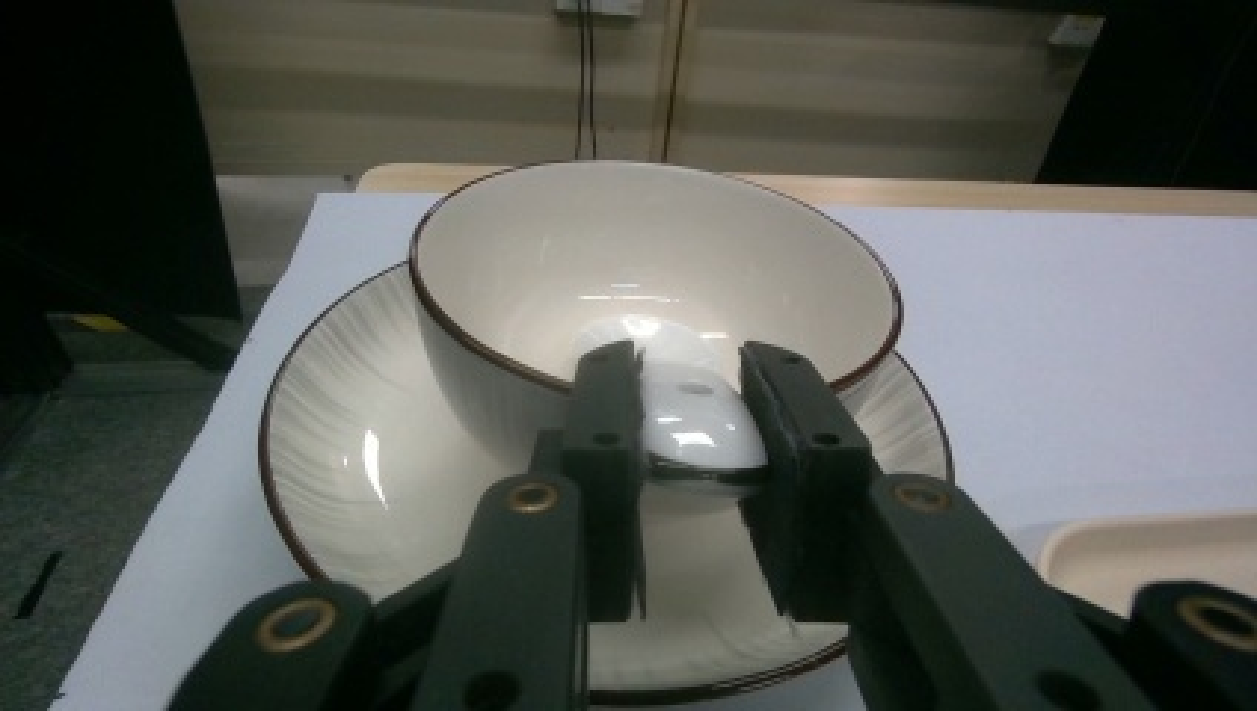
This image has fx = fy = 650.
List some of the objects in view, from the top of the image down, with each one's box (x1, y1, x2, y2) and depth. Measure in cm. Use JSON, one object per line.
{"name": "white bowl", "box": [409, 160, 901, 471], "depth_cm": 18.6}
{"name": "white plate", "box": [261, 267, 952, 702], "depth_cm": 17.0}
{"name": "beige tray", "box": [1038, 510, 1257, 616], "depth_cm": 18.0}

